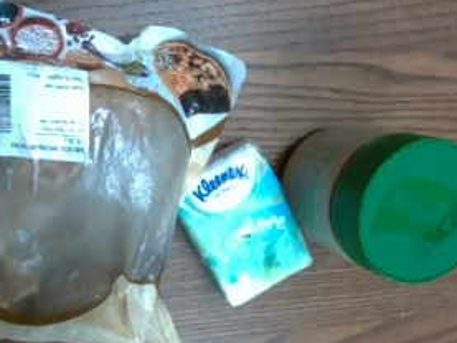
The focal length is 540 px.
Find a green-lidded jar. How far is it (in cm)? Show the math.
Position in the image: (386, 193)
Opposite edges: (372, 271), (395, 133)
Size in pixels = √((395 - 372)² + (271 - 133)²) = 140 px
Physical size ≈ 6.2 cm
Depth = focal length × physical size / size in pixels = 540 × 6.2 / 140 = 23.9 cm
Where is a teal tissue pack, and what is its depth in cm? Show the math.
Position in the image: (235, 216)
Opposite edges: (209, 165), (276, 282)
Size in pixels = √((276 - 209)² + (282 - 165)²) = 135 px
Physical size ≈ 7.2 cm
Depth = focal length × physical size / size in pixels = 540 × 7.2 / 135 = 28.8 cm
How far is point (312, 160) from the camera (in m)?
0.272
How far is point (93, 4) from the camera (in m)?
0.262
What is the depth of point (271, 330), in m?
0.329
